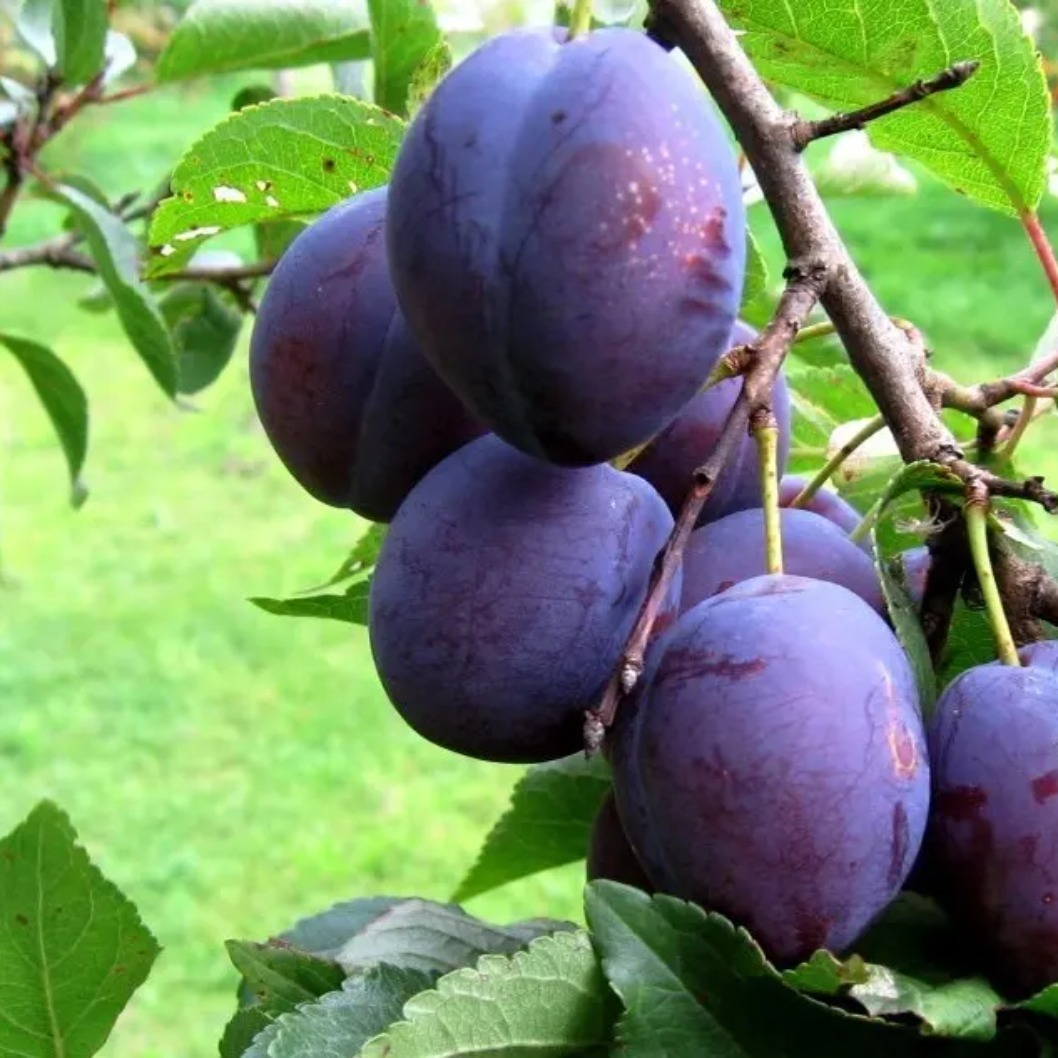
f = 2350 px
(1) How wide does the hand have to open to take the plum seen at 569,238 (centimetres)? Return JSON.
Solution: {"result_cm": 3.7}
(2) I'd like to know the distance between the thin twig seen at 702,490 and the plum seen at 569,238. Use centimetres. Return JSON.
Solution: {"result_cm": 3.3}
(3) Whats the length of the thin twig seen at 702,490
Use centimetres. Return JSON.
Solution: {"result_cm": 5.9}
(4) For this image, determine the depth of the plum seen at 569,238. Use centimetres. Return JSON.
Solution: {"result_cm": 24.2}
(5) depth from camera for the plum cluster seen at 749,666
Use centimetres. Return JSON.
Solution: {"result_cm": 24.7}
